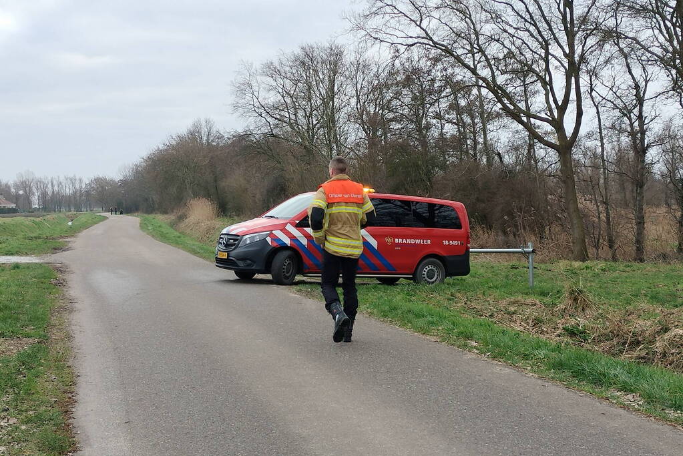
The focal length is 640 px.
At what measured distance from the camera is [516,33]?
71.6 ft

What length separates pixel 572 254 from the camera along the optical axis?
23750 millimetres

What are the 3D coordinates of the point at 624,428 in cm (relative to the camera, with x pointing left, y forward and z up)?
(-189, 430, -134)

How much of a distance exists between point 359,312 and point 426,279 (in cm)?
400

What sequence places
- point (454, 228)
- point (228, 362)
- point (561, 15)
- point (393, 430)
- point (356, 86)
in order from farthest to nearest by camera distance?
point (356, 86) > point (561, 15) > point (454, 228) > point (228, 362) > point (393, 430)

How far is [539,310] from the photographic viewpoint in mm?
9602

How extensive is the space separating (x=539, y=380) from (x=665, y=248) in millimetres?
21428

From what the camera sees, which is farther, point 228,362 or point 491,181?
point 491,181

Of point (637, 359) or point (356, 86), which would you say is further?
point (356, 86)

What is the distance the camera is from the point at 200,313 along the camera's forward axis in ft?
29.8

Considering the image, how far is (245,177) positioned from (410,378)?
44.7m

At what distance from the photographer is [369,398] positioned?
16.6 feet

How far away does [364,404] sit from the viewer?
16.1ft

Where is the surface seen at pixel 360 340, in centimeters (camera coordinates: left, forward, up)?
(-22, 732, -127)

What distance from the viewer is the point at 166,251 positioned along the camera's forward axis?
2267 centimetres

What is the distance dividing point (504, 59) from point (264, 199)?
2697 centimetres

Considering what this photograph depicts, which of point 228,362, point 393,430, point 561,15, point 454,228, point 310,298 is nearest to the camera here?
point 393,430

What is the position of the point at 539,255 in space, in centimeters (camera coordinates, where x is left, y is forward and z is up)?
(-740, 2411, -102)

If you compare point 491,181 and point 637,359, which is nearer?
point 637,359

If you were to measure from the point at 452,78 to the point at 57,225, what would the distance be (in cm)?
4342

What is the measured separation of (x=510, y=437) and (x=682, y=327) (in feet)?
13.5

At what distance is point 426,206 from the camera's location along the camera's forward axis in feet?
43.2

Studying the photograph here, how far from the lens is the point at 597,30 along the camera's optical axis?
20.3 m
